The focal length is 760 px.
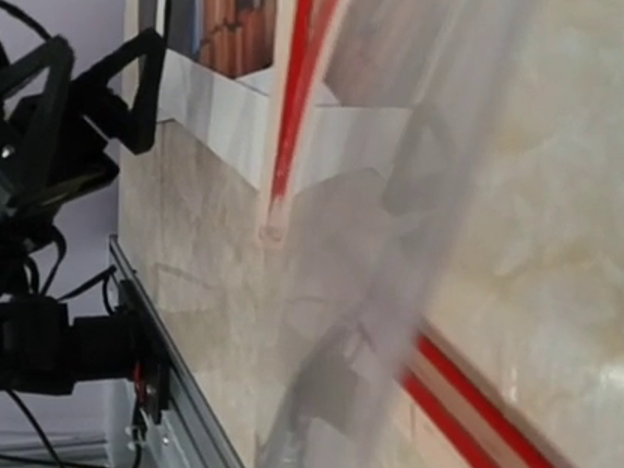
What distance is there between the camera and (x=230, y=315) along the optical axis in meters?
0.483

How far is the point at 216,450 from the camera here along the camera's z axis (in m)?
0.518

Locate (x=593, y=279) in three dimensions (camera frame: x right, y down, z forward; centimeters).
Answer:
(7.5, 1.2, 19.8)

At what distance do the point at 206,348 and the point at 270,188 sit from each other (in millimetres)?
189

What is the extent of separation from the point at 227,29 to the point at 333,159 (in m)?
0.161

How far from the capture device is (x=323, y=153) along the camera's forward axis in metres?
0.348

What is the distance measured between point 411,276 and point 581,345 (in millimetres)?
89

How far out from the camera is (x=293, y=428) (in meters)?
0.390

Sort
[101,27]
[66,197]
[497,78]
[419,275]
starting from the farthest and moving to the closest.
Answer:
[101,27] > [66,197] > [419,275] > [497,78]

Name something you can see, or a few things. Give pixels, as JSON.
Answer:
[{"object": "clear sheet", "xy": [378, 267]}]

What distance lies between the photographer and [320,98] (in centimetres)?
34.7

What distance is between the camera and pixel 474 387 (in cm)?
24.6

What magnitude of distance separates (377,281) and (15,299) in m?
0.464

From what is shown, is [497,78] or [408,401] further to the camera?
[408,401]

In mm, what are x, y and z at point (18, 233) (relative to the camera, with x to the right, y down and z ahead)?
(-181, -1, 453)

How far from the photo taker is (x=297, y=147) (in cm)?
36.3

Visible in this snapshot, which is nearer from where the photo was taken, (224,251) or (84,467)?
(224,251)

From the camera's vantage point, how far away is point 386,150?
295 mm
